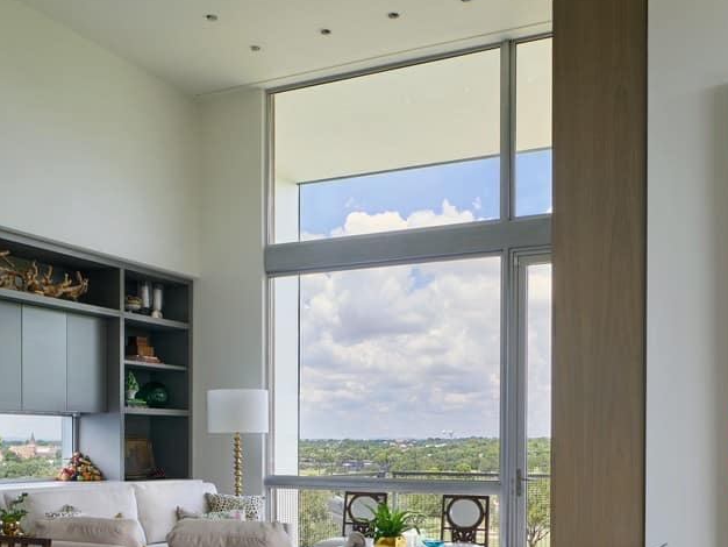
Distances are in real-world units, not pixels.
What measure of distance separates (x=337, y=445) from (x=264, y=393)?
863 mm

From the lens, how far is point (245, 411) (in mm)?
7017

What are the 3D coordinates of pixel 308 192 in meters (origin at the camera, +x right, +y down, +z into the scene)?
(-0.47, -0.67, 7.98)

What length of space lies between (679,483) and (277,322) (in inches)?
208

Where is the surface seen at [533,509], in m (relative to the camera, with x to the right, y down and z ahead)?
(1.22, 1.70, 6.85)

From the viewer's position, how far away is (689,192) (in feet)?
9.77

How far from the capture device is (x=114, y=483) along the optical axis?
6360mm

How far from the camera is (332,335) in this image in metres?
7.77

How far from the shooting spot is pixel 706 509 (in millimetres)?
2841

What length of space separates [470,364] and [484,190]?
1320 millimetres

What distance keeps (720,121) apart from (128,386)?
215 inches

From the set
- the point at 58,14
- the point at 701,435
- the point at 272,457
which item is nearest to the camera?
the point at 701,435

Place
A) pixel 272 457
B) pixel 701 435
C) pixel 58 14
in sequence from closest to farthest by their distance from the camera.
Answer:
1. pixel 701 435
2. pixel 58 14
3. pixel 272 457

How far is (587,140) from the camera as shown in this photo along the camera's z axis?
10.4ft

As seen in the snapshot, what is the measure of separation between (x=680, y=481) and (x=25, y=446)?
16.9 ft

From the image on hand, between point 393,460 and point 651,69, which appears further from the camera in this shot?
point 393,460

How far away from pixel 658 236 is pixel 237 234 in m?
5.34

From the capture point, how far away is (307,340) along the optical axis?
7.88m

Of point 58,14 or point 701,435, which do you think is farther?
point 58,14

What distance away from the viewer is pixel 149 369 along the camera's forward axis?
7.88m

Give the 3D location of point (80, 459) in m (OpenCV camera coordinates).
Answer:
(-2.13, 1.39, 6.94)

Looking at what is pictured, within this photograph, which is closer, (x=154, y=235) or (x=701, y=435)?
(x=701, y=435)

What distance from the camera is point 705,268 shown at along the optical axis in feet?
9.63
